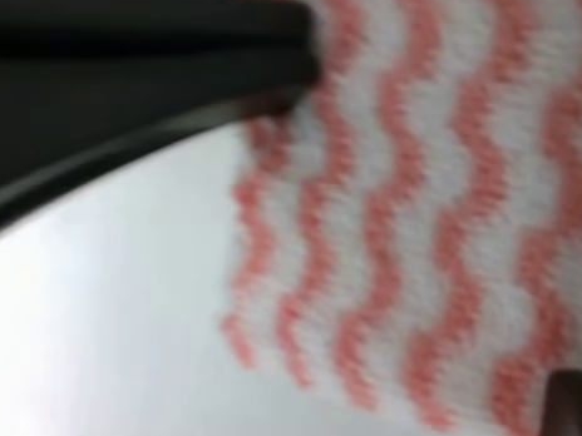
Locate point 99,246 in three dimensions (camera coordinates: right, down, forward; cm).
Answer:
(-4.7, 0.7, 18.6)

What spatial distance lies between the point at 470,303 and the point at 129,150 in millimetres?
65

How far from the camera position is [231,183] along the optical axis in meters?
0.159

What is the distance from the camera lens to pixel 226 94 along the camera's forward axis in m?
0.123

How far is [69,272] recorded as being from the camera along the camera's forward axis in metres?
0.194

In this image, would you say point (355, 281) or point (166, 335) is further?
point (166, 335)

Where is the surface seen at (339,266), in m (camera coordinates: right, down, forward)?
(0.009, 0.009, 0.149)

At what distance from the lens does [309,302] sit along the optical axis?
15.3 centimetres

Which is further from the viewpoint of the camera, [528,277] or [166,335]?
[166,335]

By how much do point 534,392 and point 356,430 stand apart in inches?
1.57

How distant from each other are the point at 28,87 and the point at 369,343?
0.256 feet

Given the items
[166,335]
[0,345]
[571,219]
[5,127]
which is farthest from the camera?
[0,345]

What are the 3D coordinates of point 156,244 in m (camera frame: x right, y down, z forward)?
(-0.031, 0.006, 0.176)

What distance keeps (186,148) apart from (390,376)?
65 mm

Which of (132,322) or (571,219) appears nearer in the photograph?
(571,219)

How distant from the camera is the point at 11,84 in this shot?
0.103 metres

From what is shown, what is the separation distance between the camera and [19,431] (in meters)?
0.219

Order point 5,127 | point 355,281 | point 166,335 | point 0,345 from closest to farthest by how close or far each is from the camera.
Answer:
point 5,127 → point 355,281 → point 166,335 → point 0,345

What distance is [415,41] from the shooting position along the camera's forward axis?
5.17 inches

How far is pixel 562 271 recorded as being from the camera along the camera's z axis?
4.99 inches

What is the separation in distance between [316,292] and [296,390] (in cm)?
2.4

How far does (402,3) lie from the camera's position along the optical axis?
131mm

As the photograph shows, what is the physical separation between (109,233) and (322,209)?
0.198ft
